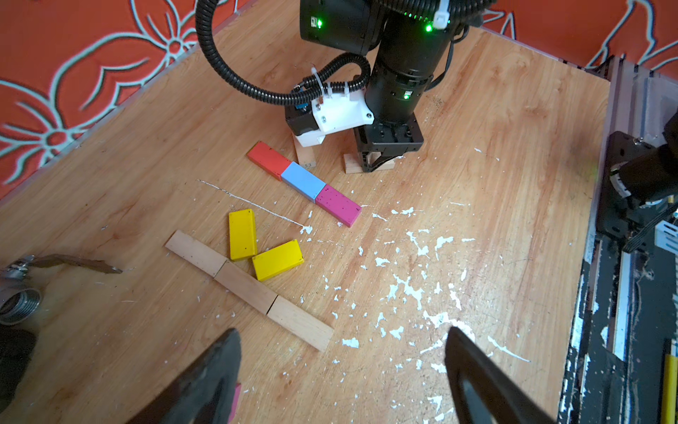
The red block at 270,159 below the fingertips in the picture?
no
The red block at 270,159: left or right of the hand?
left
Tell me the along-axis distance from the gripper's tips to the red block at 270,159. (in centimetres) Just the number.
27.4
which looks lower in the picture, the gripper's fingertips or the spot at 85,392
the spot at 85,392
